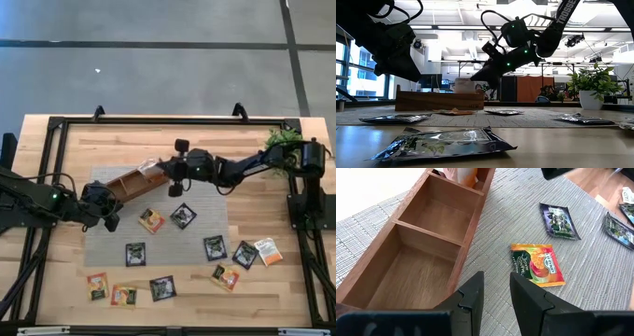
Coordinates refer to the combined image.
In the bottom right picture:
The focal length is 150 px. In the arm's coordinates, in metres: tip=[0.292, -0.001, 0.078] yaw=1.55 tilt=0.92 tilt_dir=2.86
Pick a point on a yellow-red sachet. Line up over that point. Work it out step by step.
Yellow-red sachet: at (537, 264)
Where the gripper would land: (474, 301)
Error right in the picture ≈ 0.086 m
Error up in the picture ≈ 0.055 m
Picture right, in the arm's axes = (cos(yaw), sin(yaw)) = (cos(1.55), sin(1.55)) = (0.021, 1.000)
Picture up, in the arm's axes = (-sin(yaw), cos(yaw)) = (-1.000, 0.021)
Move = error right * picture right + error up * picture up = 0.086 * (0.021, 1.000) + 0.055 * (-1.000, 0.021) = (-0.053, 0.087) m
New position = tip + move = (0.292, -0.001) + (-0.053, 0.087) = (0.239, 0.086) m
Length of the move = sqrt((-0.053)^2 + 0.087^2) = 0.102 m
Lined up before the move (within 0.02 m)? 0.102 >= 0.02, so no
